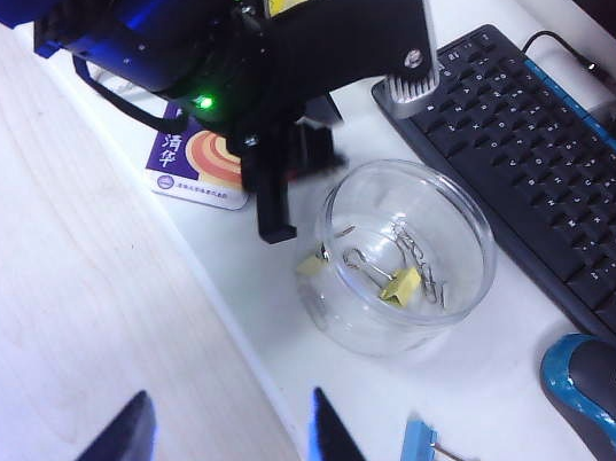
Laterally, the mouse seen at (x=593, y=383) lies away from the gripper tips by 182 millimeters right.
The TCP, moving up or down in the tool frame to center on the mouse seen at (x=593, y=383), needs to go 167 millimeters down.
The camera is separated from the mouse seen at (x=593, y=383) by 298 millimeters.
